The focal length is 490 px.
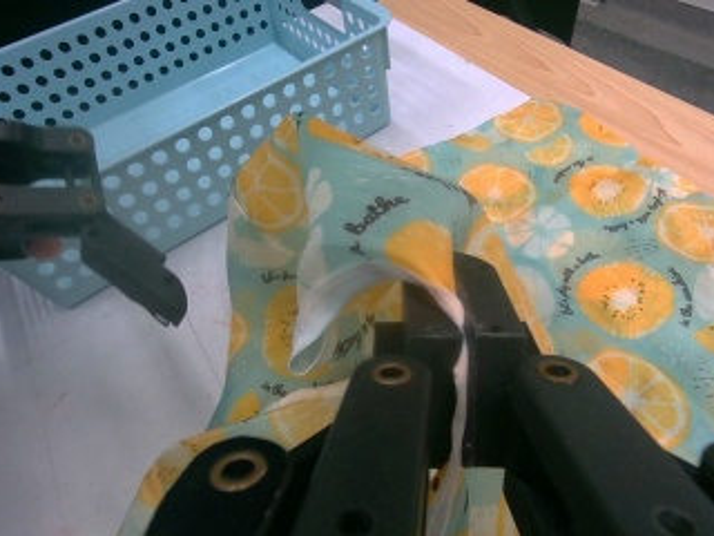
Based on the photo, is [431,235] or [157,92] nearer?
[431,235]

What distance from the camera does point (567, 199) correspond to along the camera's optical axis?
0.978 ft

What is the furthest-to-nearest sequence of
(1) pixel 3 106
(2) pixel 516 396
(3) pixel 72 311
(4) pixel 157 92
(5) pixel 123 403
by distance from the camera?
(4) pixel 157 92, (1) pixel 3 106, (3) pixel 72 311, (5) pixel 123 403, (2) pixel 516 396

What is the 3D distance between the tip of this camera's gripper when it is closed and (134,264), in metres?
0.109

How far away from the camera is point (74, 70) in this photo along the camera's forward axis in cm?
42.2

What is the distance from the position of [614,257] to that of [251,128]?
23.4cm

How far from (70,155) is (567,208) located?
0.852 feet

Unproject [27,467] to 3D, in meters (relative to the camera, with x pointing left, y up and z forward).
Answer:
(0.172, -0.105, 0.271)

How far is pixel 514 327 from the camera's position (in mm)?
78

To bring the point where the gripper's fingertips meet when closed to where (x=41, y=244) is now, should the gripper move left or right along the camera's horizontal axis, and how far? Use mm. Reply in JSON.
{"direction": "left", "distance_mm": 126}

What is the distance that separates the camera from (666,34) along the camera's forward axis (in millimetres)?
1405

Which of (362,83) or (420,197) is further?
(362,83)

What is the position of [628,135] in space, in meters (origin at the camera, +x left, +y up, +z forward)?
(-0.209, 0.102, 0.355)

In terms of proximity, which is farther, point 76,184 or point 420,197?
point 76,184

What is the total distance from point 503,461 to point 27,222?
0.157 m

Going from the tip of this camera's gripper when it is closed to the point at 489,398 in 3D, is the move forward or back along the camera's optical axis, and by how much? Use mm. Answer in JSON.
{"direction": "back", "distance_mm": 34}

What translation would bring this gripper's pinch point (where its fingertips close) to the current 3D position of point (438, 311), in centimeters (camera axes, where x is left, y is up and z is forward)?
(0.4, -0.1, -2.5)

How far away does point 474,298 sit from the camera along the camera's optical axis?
0.286 feet

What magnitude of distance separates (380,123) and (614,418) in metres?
0.341

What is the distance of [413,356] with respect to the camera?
8.0cm

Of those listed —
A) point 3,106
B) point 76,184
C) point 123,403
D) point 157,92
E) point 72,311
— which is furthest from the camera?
point 157,92

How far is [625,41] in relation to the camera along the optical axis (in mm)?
1427

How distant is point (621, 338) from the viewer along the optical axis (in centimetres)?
23.8

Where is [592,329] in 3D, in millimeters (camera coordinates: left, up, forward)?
(-124, -32, 245)

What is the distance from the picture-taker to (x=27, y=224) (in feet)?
0.526

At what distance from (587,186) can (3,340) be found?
386 millimetres

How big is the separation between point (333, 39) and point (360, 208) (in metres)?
0.345
